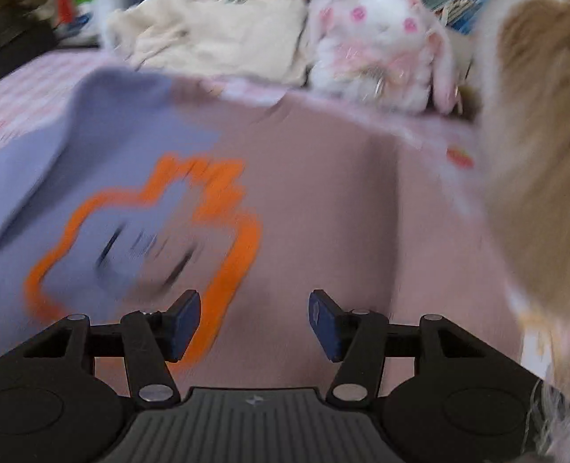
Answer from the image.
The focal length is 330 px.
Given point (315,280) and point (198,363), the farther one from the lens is point (315,280).
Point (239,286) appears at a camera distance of 195 mm.
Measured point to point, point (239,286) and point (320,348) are 61 mm apart.
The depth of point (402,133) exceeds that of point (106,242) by 161 mm.
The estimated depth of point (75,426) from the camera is 41 mm.
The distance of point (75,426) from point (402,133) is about 394 mm.
